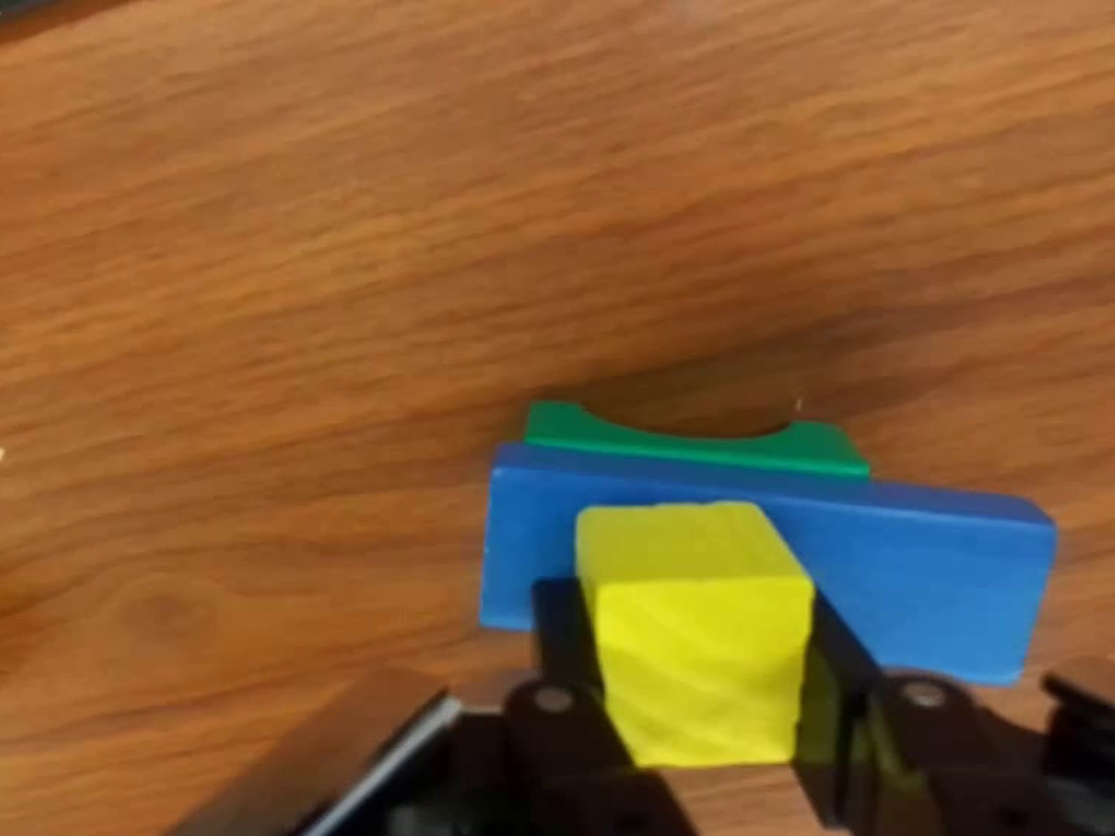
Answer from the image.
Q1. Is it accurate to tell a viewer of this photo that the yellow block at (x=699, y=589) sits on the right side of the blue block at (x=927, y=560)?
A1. No.

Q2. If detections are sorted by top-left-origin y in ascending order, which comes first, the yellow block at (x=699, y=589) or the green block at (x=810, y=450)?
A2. The green block.

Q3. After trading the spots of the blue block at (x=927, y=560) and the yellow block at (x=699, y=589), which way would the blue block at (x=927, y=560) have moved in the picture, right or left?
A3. Left.

